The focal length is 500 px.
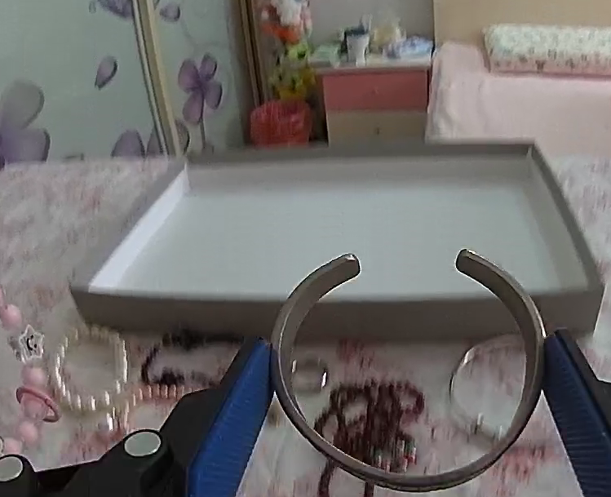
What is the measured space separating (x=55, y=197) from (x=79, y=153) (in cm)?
89.4

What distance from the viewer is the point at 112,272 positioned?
1.169ft

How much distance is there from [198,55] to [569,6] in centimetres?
157.4

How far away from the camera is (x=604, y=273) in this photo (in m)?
0.287

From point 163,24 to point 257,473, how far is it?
170.3cm

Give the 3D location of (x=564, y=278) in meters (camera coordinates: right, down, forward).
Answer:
(0.161, 0.021, 0.286)

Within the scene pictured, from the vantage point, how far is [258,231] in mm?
395

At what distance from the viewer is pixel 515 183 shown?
0.397 meters

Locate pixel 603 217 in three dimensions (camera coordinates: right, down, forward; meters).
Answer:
(0.227, -0.022, 0.339)

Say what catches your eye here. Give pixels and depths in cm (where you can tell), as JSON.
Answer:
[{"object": "pink nightstand", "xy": [378, 100], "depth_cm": 197.1}, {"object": "tray", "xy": [559, 210], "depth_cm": 32.1}, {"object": "pearl bracelet", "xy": [89, 378]}, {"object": "silver open cuff bangle", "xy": [411, 480]}, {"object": "small ring", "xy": [309, 368]}, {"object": "dark red bead string", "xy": [370, 419]}]

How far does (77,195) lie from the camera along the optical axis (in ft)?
1.697

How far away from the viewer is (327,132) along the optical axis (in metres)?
2.122

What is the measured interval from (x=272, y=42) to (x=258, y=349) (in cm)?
220.5

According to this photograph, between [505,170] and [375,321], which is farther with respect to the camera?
[505,170]

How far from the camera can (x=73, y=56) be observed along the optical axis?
1.240m

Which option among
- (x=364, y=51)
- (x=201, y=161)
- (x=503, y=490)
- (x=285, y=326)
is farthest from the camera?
(x=364, y=51)

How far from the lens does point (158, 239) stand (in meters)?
0.407

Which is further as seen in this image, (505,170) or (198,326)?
(505,170)
